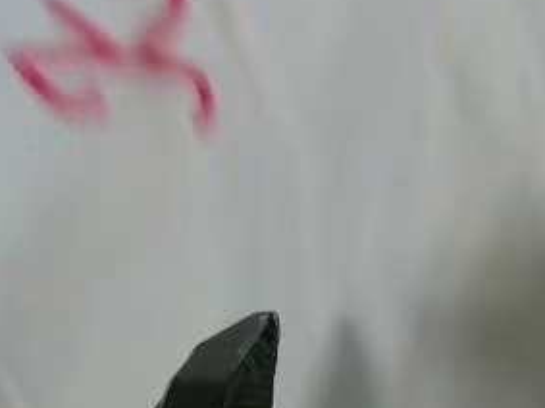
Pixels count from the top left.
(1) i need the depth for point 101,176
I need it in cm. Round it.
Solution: 19 cm
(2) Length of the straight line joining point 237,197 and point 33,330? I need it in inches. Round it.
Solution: 2 in
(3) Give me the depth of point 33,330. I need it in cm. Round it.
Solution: 18 cm
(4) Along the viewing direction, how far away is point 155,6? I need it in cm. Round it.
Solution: 20 cm
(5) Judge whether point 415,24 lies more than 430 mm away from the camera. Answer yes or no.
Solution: no
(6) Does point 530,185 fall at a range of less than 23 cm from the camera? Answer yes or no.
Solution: yes
